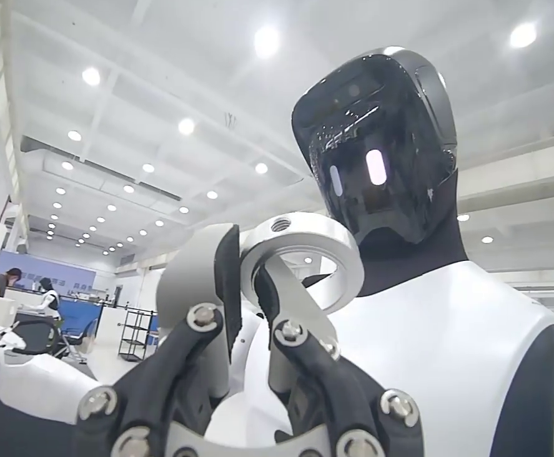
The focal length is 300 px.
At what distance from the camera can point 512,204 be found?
16.302ft

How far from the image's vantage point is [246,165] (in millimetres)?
6077

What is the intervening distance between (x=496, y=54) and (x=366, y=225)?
4.67 meters

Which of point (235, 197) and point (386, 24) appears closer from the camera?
point (386, 24)

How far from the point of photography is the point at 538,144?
14.365 feet

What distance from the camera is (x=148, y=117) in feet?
17.83

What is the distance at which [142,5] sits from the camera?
393.8cm

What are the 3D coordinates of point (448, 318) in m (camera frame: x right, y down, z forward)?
(0.141, 0.074, 0.249)

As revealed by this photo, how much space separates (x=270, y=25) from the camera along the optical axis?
13.194ft

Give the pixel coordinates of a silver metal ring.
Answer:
(303, 259)

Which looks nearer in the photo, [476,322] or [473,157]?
[476,322]

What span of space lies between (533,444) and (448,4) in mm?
4564

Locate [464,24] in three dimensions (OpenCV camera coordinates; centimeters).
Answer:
(213.4, -233.1, 359.8)

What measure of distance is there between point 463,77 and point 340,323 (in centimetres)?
487.2

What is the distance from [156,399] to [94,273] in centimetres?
820.0

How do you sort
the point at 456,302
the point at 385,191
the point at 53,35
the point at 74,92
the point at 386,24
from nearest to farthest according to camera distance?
the point at 456,302 < the point at 385,191 < the point at 386,24 < the point at 53,35 < the point at 74,92

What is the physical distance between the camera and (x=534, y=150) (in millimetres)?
4478

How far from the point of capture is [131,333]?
19.439 ft
